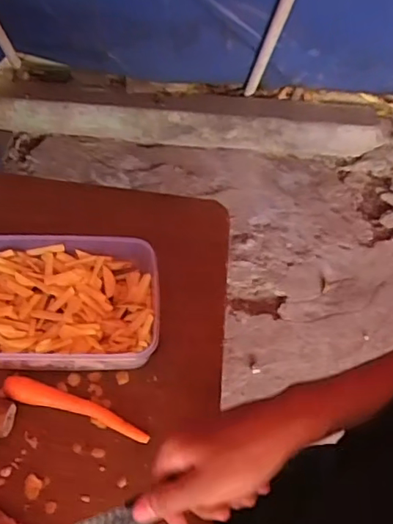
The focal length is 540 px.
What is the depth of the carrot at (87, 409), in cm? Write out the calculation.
Edges: (3, 386), (149, 435)
True size: about 18.4 cm
Apparent size = sqrt((149 - 3)^2 + (435 - 386)^2) = 154 px
Depth = focal length * true size / apparent size = 540 * 18.4 / 154 = 64.5 cm
